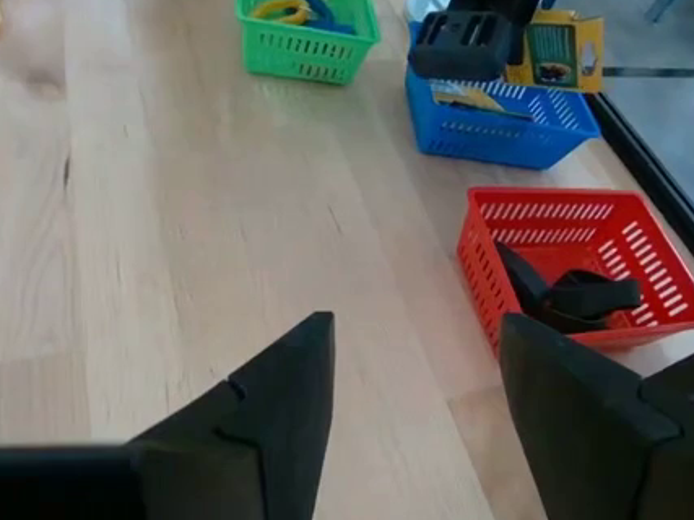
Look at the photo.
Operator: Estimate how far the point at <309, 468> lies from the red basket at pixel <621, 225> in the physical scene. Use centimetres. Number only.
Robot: 38.5
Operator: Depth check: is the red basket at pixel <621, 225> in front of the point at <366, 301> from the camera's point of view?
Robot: No.
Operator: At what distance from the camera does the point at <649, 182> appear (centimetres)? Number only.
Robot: 48.3
